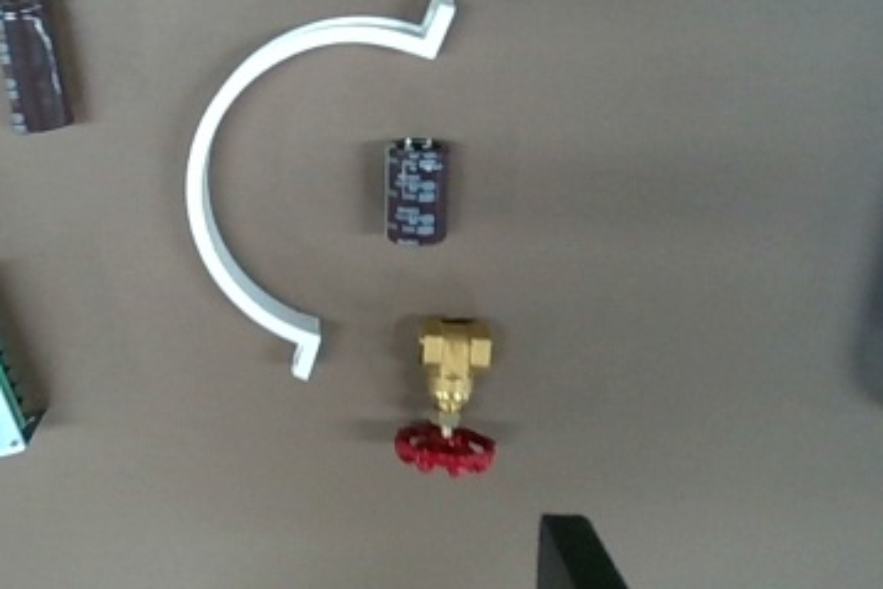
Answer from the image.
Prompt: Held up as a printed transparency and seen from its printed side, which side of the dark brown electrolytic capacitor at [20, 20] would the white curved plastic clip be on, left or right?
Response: Right

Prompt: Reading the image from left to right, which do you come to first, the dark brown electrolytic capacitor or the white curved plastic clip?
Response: The dark brown electrolytic capacitor

